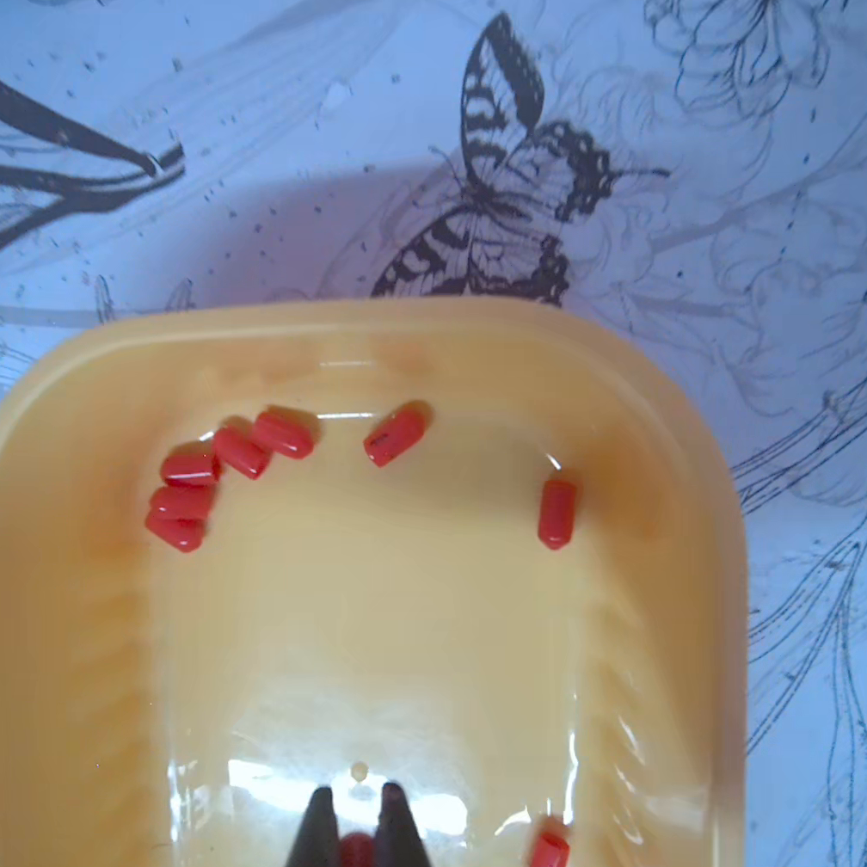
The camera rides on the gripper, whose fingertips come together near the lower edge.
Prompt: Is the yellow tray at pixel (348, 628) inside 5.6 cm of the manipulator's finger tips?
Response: No.

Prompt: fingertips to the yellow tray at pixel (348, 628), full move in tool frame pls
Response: Left 0.3 cm / down 3.1 cm / forward 8.5 cm.

